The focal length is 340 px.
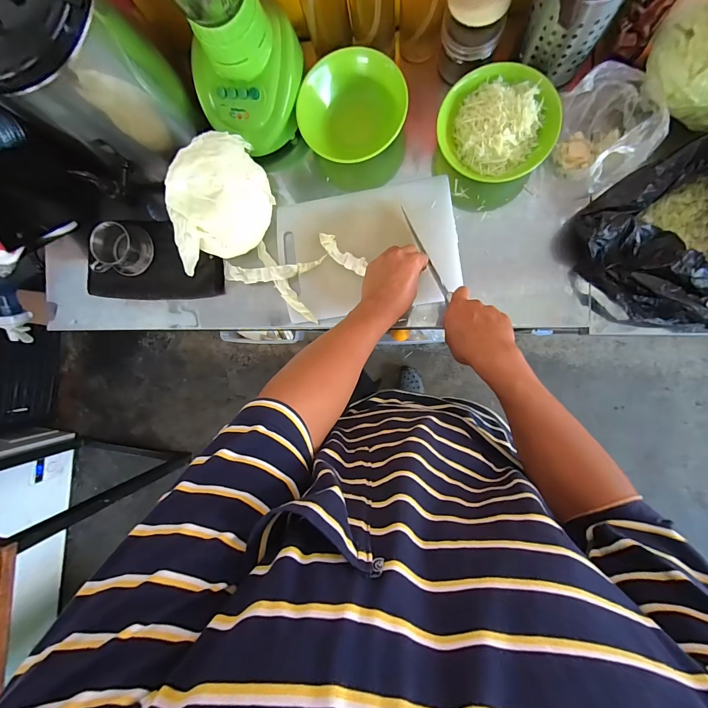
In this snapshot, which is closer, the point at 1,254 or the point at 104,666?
the point at 104,666

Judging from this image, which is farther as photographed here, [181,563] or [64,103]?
[64,103]

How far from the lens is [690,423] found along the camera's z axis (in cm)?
122.0

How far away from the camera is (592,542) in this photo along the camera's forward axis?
0.329m

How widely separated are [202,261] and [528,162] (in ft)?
1.849

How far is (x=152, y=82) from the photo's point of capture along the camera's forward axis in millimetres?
508

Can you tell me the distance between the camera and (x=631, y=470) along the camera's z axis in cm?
123.3

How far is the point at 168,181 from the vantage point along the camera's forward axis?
0.514 metres

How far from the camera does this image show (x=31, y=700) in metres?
0.142

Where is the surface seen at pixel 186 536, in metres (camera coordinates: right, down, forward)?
(-0.104, 0.113, 0.209)

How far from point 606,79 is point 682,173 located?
166 millimetres

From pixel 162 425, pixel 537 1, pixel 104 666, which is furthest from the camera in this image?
pixel 162 425

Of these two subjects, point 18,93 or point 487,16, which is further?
point 487,16

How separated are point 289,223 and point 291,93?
19.4 centimetres

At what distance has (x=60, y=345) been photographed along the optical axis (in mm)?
1522

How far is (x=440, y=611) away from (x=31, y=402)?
1.875 m

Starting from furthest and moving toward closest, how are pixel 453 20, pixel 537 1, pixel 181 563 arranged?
pixel 453 20
pixel 537 1
pixel 181 563

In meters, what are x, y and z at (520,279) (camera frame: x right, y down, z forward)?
(0.273, -0.123, 0.551)

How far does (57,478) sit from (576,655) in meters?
1.912

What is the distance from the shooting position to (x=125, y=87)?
0.491 m

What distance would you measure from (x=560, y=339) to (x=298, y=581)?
134.1cm

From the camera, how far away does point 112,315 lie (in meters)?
0.672

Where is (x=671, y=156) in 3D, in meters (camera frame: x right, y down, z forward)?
(0.426, -0.264, 0.451)
